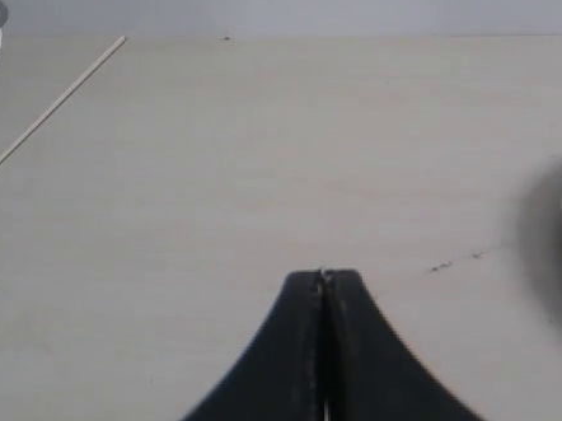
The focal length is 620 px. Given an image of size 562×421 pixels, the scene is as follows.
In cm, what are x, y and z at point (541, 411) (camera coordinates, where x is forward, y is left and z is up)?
(30.0, -12.2, -9.4)

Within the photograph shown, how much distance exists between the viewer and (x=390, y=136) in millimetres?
498

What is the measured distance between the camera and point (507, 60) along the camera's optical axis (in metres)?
0.585

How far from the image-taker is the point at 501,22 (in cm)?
62.2

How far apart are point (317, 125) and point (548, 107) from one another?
0.195 m

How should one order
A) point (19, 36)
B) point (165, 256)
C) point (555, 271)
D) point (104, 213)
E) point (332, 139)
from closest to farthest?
point (555, 271) < point (165, 256) < point (104, 213) < point (332, 139) < point (19, 36)

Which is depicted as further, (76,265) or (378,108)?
(378,108)

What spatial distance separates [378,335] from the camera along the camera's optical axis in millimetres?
92

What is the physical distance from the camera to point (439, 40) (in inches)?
25.04

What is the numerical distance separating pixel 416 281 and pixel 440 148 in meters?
0.146

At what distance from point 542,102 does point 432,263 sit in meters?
0.225

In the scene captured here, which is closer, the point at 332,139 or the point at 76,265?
the point at 76,265

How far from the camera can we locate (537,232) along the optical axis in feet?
1.295

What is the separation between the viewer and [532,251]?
0.381 metres

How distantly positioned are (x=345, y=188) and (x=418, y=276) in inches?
3.91

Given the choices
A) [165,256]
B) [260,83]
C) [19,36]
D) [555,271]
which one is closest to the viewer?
[555,271]

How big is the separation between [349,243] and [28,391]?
0.196 metres

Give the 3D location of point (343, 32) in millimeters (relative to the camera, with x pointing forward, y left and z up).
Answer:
(661, -68, 193)

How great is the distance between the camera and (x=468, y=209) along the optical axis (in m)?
0.418

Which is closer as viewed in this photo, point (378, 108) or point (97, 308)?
point (97, 308)

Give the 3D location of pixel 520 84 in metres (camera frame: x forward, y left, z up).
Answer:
(0.545, -0.215, 0.112)

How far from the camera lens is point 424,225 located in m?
0.410

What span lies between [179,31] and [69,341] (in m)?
0.431
